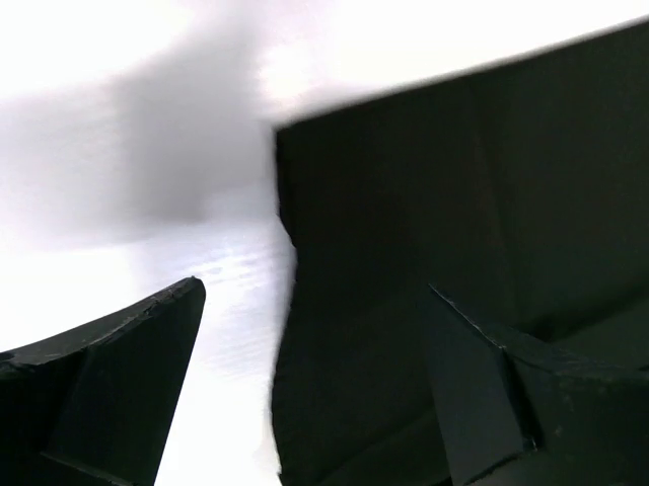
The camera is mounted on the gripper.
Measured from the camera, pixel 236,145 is 16.1cm away.
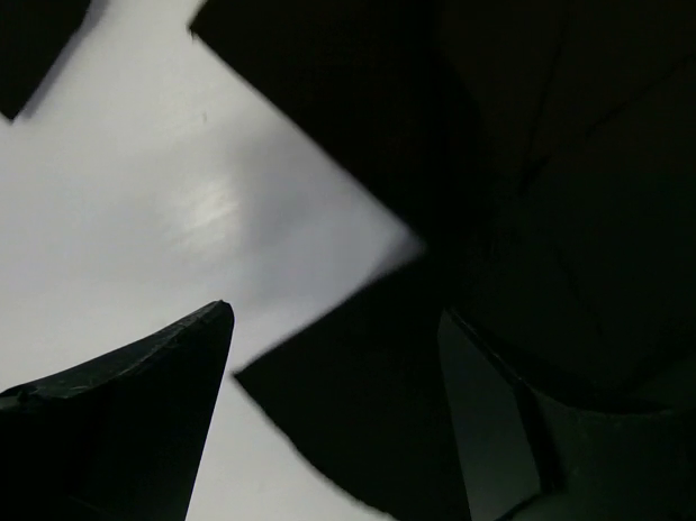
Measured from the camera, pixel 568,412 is 6.1cm away.
